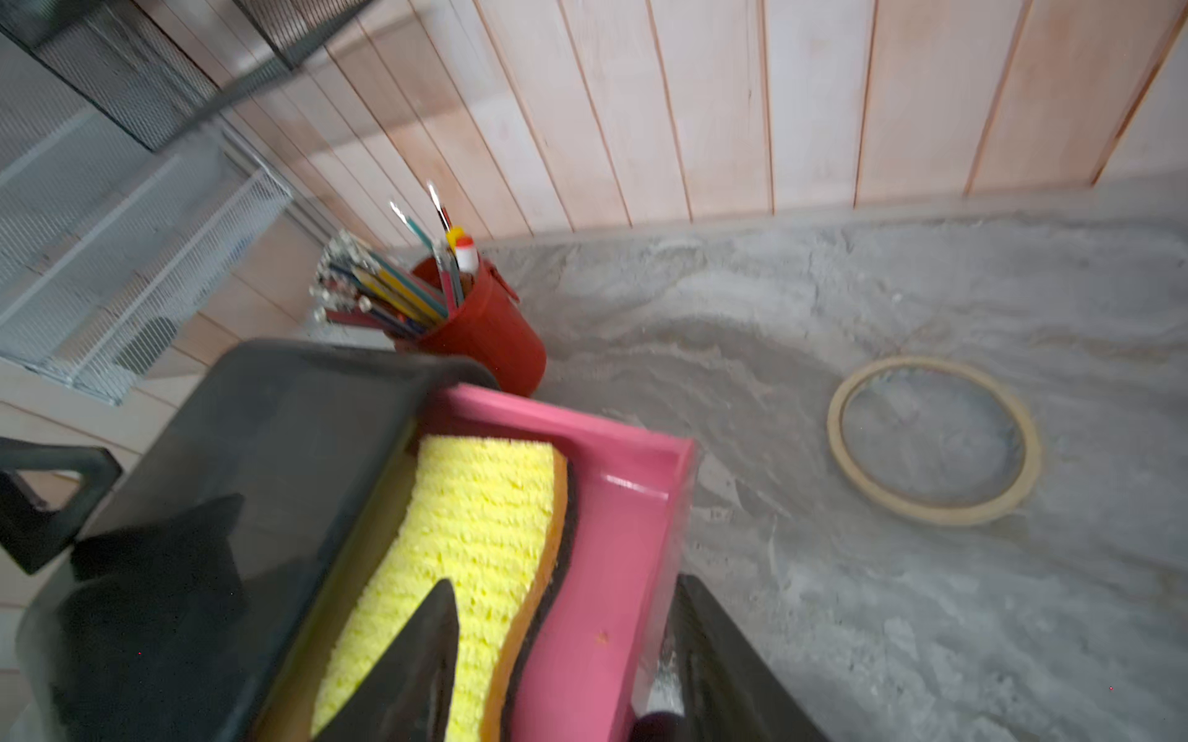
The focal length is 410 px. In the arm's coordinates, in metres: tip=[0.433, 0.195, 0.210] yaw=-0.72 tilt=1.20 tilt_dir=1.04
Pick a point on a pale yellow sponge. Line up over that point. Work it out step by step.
Pale yellow sponge: at (480, 529)
Where the gripper would land: (718, 682)
Offset right in the picture ≈ -0.054 m
Offset up in the picture ≈ 0.034 m
Picture right, in the arm's axes = (cos(yaw), sin(yaw)) = (cos(-0.72), sin(-0.72)) = (0.752, -0.659)
Picture up, in the arm's axes = (-sin(yaw), cos(yaw)) = (0.659, 0.752)
Move = offset right · picture right + offset up · picture up = -0.054 · (0.752, -0.659) + 0.034 · (0.659, 0.752) = (-0.018, 0.061) m
Target = tip + move = (0.433, 0.195) + (-0.018, 0.061) = (0.415, 0.256) m
Length of the move = √((-0.018)² + 0.061²) = 0.064 m
Lined up to begin with (within 0.02 m)? 0.064 ≥ 0.02, so no
